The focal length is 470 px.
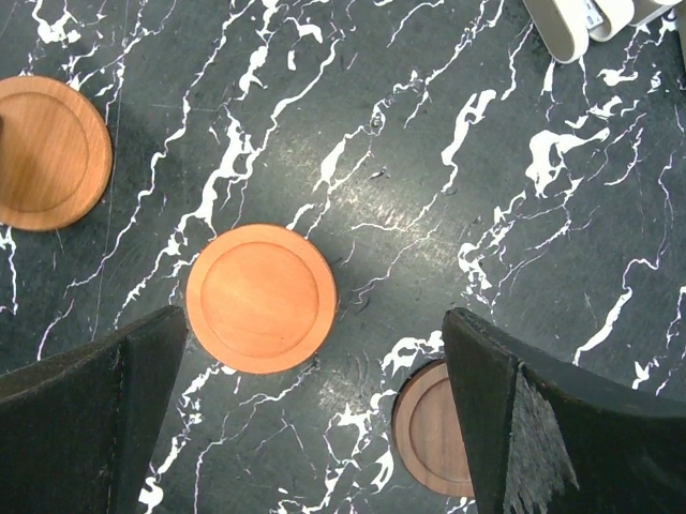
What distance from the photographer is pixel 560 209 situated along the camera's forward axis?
0.937ft

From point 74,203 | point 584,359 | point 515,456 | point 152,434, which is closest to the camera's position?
point 515,456

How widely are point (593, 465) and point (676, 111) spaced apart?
0.300 m

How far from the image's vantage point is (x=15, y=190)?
26.7 centimetres

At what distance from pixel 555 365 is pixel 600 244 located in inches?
8.89

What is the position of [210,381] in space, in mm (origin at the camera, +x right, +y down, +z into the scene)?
(-82, 77, 285)

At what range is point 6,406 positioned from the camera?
0.225ft

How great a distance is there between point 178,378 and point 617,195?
0.962ft

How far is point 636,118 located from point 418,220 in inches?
5.76

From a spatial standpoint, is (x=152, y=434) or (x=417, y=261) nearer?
(x=152, y=434)

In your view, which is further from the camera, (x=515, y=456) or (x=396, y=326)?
(x=396, y=326)

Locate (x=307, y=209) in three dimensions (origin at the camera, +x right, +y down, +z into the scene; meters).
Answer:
(-0.022, -0.029, 0.281)

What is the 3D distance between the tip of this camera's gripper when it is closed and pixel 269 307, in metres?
0.134

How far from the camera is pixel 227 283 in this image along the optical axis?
27.6 centimetres

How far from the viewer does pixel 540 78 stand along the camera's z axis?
0.281 metres

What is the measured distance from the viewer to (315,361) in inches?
11.28

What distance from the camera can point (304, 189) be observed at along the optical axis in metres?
0.280

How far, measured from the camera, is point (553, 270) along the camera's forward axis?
0.288m

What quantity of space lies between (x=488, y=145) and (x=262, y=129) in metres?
0.136

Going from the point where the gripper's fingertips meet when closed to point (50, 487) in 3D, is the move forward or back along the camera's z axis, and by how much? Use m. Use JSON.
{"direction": "back", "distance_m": 0.071}

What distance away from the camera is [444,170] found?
0.282m

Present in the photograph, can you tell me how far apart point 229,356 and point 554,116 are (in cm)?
24.4

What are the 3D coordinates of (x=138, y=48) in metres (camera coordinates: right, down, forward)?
(-0.121, -0.123, 0.272)

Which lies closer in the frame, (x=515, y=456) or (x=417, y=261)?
(x=515, y=456)

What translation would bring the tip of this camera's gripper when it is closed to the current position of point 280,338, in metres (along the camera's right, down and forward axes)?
(-0.027, 0.030, 0.130)

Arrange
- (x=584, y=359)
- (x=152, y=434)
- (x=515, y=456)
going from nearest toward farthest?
(x=515, y=456) < (x=152, y=434) < (x=584, y=359)

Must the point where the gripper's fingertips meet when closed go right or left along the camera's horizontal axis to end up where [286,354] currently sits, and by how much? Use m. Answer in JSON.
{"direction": "left", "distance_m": 0.024}
